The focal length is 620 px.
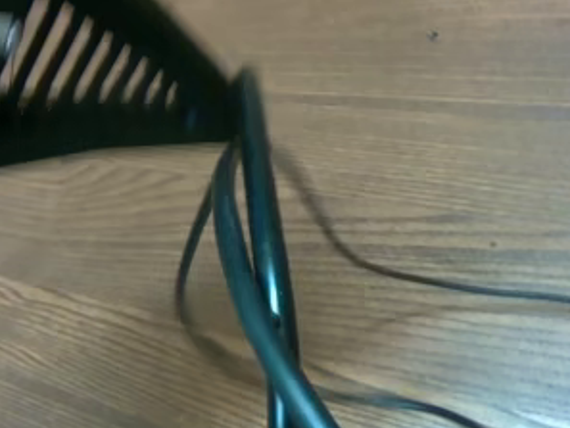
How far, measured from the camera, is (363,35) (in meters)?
0.542

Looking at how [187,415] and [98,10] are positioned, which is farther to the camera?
[187,415]

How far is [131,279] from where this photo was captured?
490 millimetres

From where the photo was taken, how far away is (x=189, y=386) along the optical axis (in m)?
0.423

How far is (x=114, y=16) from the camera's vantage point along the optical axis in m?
0.119

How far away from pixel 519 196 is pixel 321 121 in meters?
0.169

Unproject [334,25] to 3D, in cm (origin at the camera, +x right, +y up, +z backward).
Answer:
(4.4, 16.5, -56.1)

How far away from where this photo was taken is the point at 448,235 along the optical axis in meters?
0.418

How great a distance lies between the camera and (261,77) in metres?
0.557

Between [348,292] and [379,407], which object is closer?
[379,407]

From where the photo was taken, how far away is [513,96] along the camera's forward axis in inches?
18.01

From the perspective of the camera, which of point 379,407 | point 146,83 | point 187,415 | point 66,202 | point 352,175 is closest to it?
point 146,83

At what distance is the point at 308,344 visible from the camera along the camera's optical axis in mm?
411

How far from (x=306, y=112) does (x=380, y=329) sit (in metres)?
0.204

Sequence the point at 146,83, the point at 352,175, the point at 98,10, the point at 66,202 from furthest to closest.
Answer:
the point at 66,202 > the point at 352,175 > the point at 146,83 > the point at 98,10

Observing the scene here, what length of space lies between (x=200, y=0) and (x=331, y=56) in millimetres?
180

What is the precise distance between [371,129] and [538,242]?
15.7 centimetres

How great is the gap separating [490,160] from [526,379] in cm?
15.8

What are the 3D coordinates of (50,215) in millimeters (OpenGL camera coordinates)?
(-208, -2, -558)

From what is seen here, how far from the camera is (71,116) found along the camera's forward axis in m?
0.137

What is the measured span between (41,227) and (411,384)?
0.357 m

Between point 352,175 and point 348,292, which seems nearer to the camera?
point 348,292

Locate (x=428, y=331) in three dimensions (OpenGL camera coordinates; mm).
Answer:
(91, -74, -386)
